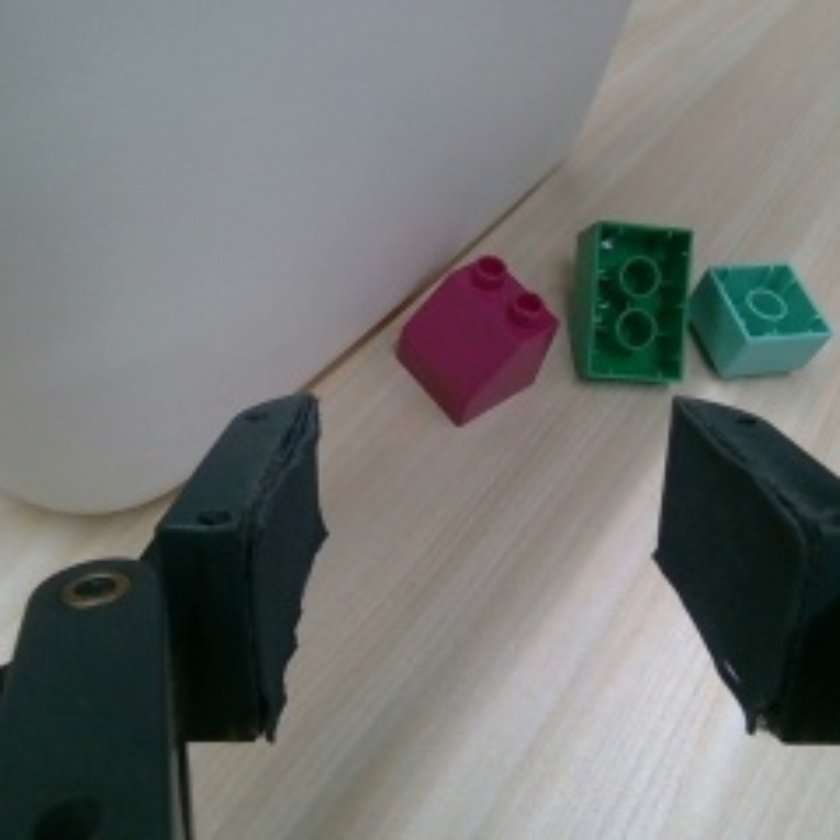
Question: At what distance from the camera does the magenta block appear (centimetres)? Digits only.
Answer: 21.5

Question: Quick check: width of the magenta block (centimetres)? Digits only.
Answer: 4.1

